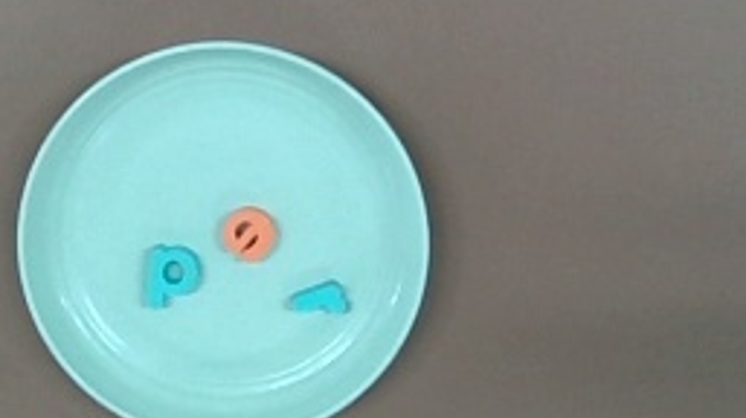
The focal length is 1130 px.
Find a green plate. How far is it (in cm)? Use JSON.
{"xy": [227, 123], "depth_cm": 55.3}
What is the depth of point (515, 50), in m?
0.555
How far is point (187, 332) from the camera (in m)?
0.564
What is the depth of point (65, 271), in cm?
55.7
